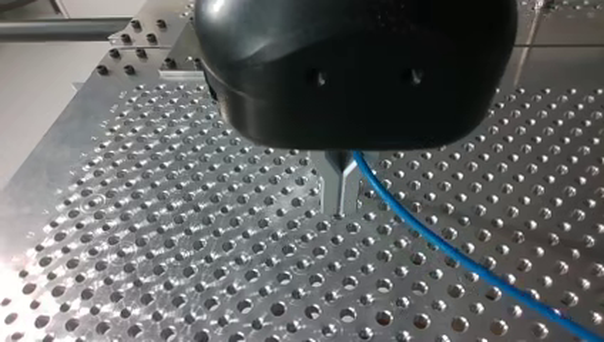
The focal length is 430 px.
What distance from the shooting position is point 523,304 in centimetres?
24.0

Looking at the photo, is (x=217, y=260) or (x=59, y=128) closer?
(x=217, y=260)

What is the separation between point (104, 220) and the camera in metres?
0.31

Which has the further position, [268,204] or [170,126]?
[170,126]

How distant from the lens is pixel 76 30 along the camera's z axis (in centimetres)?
57.4

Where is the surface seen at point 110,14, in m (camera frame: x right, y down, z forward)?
(-0.806, -0.696, 1.783)

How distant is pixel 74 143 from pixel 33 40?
13.02 inches

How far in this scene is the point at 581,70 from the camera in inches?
14.69

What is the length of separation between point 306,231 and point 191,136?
0.14 meters

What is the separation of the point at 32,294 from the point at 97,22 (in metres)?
0.42

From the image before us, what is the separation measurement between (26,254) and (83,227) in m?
0.04

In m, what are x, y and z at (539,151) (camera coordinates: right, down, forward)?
(0.168, -0.024, 0.314)

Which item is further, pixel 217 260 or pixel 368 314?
pixel 217 260

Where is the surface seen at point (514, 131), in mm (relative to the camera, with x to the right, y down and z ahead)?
(158, -40, 331)

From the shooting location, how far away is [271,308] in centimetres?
25.3

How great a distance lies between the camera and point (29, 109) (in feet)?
5.25

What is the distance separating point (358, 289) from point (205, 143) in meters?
0.18

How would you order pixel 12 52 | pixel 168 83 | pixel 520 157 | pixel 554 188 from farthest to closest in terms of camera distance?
1. pixel 12 52
2. pixel 168 83
3. pixel 520 157
4. pixel 554 188

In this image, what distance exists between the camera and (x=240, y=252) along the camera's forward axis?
0.917ft

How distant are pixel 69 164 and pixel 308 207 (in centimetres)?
20.1

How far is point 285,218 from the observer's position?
294 millimetres

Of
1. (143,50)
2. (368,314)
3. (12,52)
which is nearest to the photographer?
(368,314)

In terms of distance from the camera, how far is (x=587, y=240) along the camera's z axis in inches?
10.50
